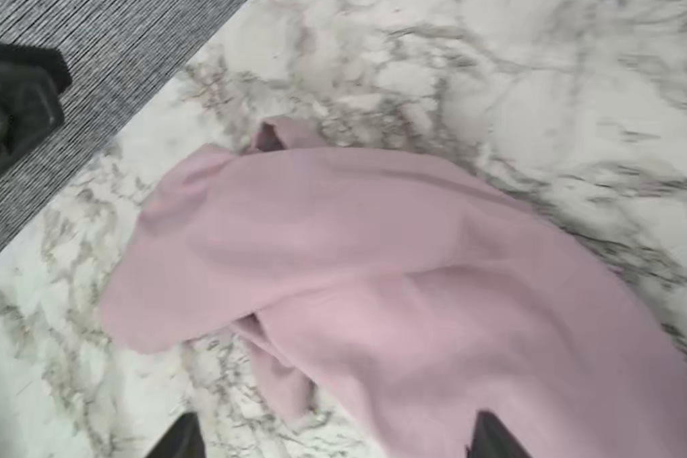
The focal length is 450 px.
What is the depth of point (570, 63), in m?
0.343
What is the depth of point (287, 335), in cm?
28.6
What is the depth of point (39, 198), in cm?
55.8
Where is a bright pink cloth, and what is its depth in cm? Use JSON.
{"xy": [396, 287], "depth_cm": 28.0}
